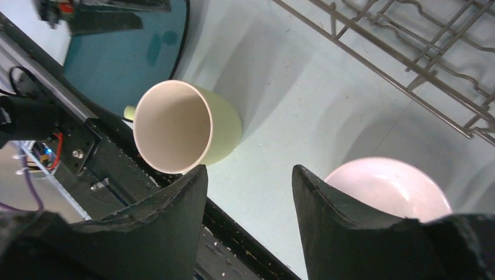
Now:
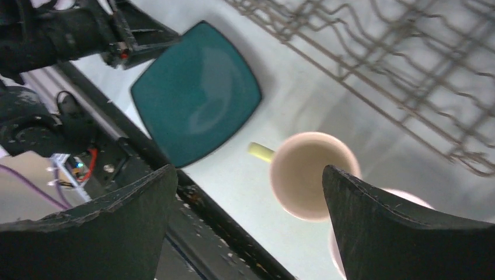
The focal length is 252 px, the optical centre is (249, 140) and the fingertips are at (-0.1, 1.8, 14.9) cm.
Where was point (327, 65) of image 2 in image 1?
[318, 20]
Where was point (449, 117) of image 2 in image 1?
[468, 79]
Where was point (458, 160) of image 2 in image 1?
[478, 133]
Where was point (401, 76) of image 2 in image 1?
[410, 29]
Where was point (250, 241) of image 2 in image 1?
[237, 228]
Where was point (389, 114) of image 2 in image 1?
[396, 78]
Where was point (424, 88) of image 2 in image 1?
[438, 45]
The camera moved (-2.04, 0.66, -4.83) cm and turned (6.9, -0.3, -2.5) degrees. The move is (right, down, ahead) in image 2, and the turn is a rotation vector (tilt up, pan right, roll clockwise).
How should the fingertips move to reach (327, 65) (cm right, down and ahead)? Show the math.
In image 1: (318, 20)
Lens distortion: small
With the camera's turn undone = (318, 20) rotated by (-6.9, 0.3, 2.5) degrees = (320, 58)
Disparity in x = 320 - 327 = -7 px, too small to triangulate
Depth: about 33.5 cm
Right of the camera = (x - centre x) * depth / focal length = (327 - 249) * 33.5 / 252 = 10.4 cm
Down from the camera = (y - centre y) * depth / focal length = (65 - 140) * 33.5 / 252 = -10.0 cm
Offset = (right, down, depth) - fingertips = (10.4, -10.0, 33.5) - (-0.1, 1.8, 14.9) = (10.5, -11.8, 18.6) cm
Between the fingers? no
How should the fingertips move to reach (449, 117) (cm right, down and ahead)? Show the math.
In image 1: (468, 79)
Lens distortion: small
With the camera's turn undone = (468, 79) rotated by (-6.9, 0.3, 2.5) degrees = (468, 120)
Disparity in x = 468 - 449 = 19 px
Pixels from centre = 468 - 249 = 219 px
Depth = (focal length * move right - pixels from centre * move ahead) / disparity = (252 * (-2.04) - 219 * (-4.83)) / 19 = (-514.08 - (-1057.77)) / 19 = 543.69 / 19 = 28.6 cm
Right of the camera: about 22.9 cm
Down from the camera: about -2.6 cm
Offset = (right, down, depth) - fingertips = (22.9, -2.6, 28.6) - (-0.1, 1.8, 14.9) = (23.0, -4.4, 13.7) cm
Between the fingers? no
